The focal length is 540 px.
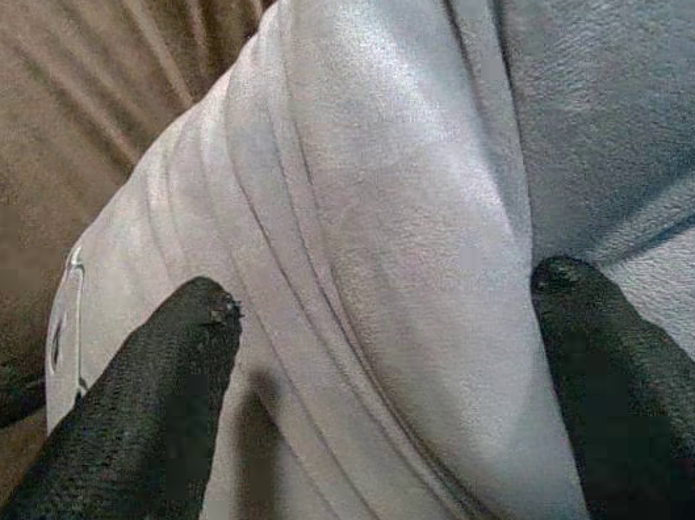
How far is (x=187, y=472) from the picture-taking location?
0.076 metres

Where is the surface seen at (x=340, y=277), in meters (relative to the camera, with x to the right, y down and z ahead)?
(-0.001, 0.004, 0.104)

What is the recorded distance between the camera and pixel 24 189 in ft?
1.004

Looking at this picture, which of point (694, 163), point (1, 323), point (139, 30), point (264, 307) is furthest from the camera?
point (139, 30)

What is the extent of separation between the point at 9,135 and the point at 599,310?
0.329 meters

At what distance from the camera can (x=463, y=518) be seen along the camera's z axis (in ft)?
0.309

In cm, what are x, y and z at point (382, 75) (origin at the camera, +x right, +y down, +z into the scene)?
(0.6, -3.2, 9.3)

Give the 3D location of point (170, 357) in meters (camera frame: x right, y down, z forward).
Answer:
(-0.026, 0.014, 0.077)

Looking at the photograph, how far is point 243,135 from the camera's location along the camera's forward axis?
131 mm

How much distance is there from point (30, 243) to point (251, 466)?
0.246 m

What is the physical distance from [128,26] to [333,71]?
33.7 cm

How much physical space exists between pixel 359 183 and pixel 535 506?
0.061 meters

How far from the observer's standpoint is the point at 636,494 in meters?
0.071

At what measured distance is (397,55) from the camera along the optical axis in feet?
0.303

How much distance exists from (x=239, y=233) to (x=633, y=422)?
0.310 ft

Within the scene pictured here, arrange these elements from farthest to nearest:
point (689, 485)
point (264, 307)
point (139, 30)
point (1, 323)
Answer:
point (139, 30)
point (1, 323)
point (264, 307)
point (689, 485)

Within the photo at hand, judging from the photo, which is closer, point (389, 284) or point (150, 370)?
point (150, 370)

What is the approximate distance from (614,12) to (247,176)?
8.2cm

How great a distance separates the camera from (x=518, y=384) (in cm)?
8.4

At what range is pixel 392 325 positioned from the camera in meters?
0.093

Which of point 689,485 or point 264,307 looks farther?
point 264,307

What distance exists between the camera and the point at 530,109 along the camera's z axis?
0.090 metres

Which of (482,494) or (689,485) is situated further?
(482,494)
